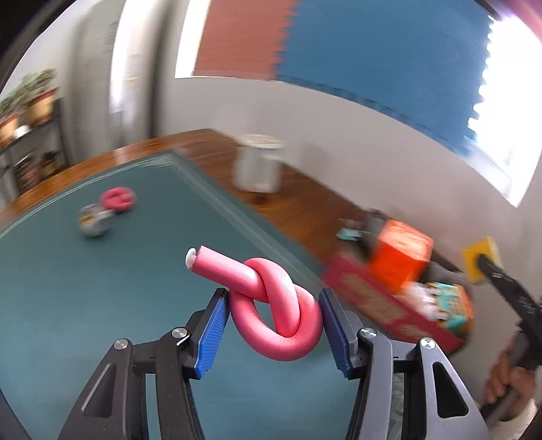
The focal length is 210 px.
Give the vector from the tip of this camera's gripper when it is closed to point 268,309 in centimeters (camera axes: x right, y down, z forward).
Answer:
(-0.6, 4.8, 10.3)

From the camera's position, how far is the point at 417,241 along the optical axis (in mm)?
199

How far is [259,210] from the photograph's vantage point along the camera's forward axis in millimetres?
374

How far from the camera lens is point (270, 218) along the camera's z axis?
14.29 inches

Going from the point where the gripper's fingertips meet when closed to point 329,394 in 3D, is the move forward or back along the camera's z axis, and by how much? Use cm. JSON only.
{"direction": "forward", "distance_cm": 3.5}

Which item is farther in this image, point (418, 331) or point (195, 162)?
point (195, 162)

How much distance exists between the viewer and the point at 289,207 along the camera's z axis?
39.8 cm

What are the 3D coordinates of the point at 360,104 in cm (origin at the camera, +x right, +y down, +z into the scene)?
(20.2, -30.8, 37.8)

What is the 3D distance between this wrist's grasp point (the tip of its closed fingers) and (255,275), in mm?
30

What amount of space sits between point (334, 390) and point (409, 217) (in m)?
0.371

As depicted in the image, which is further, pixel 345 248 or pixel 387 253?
pixel 345 248

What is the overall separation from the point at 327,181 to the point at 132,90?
122.0 centimetres

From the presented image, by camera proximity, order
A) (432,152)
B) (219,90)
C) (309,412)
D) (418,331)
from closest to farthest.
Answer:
(309,412) → (418,331) → (432,152) → (219,90)

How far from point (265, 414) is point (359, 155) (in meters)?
0.481

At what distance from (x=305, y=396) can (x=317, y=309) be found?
13.8 cm

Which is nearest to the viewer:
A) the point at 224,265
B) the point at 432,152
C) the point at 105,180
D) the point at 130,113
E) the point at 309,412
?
the point at 224,265

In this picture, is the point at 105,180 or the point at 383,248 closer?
the point at 383,248

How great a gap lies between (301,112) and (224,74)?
421 mm

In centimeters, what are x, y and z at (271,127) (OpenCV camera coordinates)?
(-0.6, -32.2, 54.4)

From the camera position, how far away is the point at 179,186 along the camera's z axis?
15.12 inches

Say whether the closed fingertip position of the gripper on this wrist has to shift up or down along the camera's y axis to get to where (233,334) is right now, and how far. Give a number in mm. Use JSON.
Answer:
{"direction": "down", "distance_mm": 68}

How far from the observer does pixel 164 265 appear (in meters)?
0.246

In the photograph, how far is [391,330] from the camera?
0.740 ft

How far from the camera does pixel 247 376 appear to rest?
17.1cm

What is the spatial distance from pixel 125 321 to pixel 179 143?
0.572 m

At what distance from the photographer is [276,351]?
0.086 metres

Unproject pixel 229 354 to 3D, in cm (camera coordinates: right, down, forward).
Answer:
(-4.5, 11.9, 18.5)
